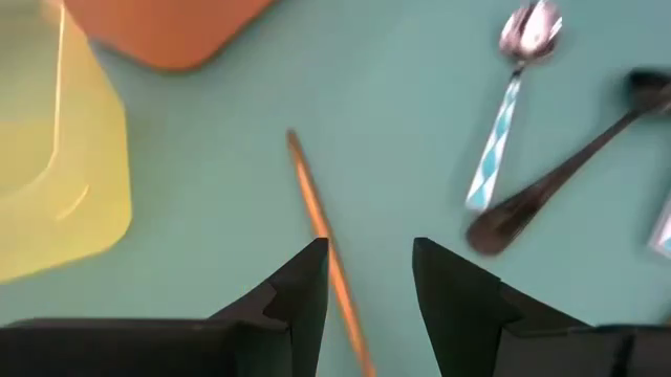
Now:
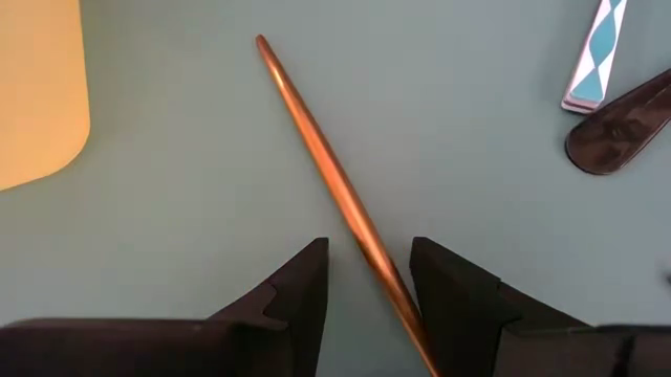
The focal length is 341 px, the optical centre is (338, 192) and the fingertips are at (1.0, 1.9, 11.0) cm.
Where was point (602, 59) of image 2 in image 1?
[487, 178]
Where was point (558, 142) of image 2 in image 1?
[460, 235]
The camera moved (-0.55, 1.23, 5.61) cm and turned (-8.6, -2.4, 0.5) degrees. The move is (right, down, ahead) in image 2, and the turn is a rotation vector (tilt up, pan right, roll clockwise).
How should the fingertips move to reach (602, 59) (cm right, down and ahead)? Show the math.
In image 1: (487, 178)
Lens distortion: small
Without the rotation = (487, 178) rotated by (8.6, 2.4, -0.5) degrees = (507, 124)
Shift in x = 507 - 602 = -95 px
Pixels from centre = 507 - 338 = 169 px
Depth = (focal length * move right - pixels from centre * move ahead) / shift = (341 * (-0.55) - 169 * 5.61) / (-95) = (-187.55 - 948.09) / (-95) = -1135.64 / (-95) = 12.0 cm
Right of the camera ~ 9.4 cm
Down from the camera ~ -4.8 cm
From the fingertips = (right, down, depth) - fingertips = (9.4, -4.8, 12.0) - (1.0, 1.9, 11.0) = (8.4, -6.7, 1.0) cm
If I closed now, would that point be between the fingertips? no
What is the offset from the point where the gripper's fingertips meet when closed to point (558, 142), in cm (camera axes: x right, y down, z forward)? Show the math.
In image 1: (460, 235)
Lens distortion: small
Without the rotation = (460, 235) rotated by (8.6, 2.4, -0.5) degrees = (476, 183)
Shift in x = 476 - 558 = -82 px
Pixels from centre = 476 - 338 = 138 px
Depth = (focal length * move right - pixels from centre * move ahead) / shift = (341 * (-0.55) - 138 * 5.61) / (-82) = (-187.55 - 774.18) / (-82) = -961.73 / (-82) = 11.7 cm
Right of the camera = (x - centre x) * depth / focal length = (558 - 338) * 11.7 / 341 = 7.5 cm
Down from the camera = (y - centre y) * depth / focal length = (142 - 192) * 11.7 / 341 = -1.7 cm
From the fingertips = (right, down, depth) - fingertips = (7.5, -1.7, 11.7) - (1.0, 1.9, 11.0) = (6.5, -3.6, 0.7) cm
If I closed now, would that point be between the fingertips? no
